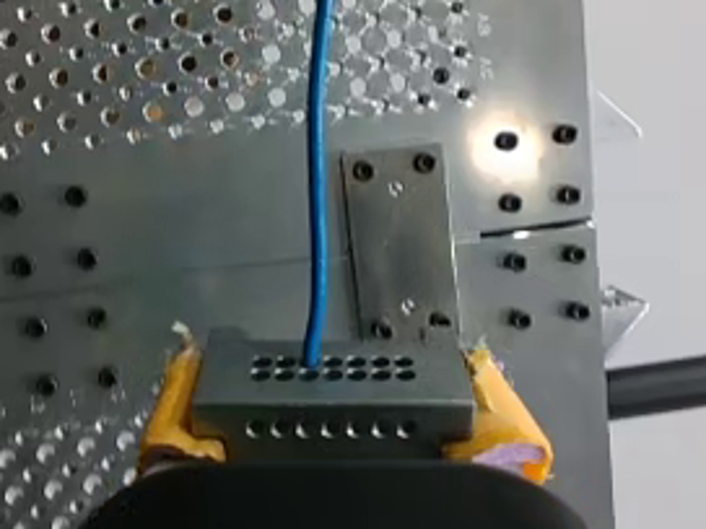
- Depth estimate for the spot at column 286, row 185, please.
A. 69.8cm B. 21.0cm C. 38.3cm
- C. 38.3cm
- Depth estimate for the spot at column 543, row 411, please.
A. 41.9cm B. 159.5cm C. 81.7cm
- A. 41.9cm
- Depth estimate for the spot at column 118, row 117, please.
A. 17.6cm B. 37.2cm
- B. 37.2cm
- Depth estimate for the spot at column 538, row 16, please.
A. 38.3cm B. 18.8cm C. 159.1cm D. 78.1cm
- A. 38.3cm
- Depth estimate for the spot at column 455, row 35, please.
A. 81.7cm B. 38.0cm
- B. 38.0cm
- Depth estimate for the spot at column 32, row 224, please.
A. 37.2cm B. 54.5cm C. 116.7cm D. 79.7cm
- A. 37.2cm
